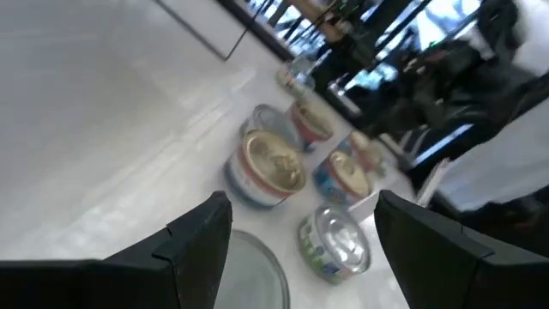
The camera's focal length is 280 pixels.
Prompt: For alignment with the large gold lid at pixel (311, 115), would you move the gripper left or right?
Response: Right

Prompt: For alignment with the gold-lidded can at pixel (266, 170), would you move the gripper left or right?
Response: Left

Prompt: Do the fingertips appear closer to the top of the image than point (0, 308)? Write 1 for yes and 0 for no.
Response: 1

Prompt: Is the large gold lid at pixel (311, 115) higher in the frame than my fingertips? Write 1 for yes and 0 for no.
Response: 1

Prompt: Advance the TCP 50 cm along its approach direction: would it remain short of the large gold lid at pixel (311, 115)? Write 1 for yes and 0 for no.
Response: 0

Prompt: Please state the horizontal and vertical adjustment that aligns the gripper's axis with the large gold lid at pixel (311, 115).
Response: Right 4.6 cm; down 3.6 cm

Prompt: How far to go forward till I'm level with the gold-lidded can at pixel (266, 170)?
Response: About 16.4 cm

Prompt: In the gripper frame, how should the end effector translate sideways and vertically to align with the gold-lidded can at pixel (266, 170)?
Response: Left 2.2 cm; down 5.4 cm

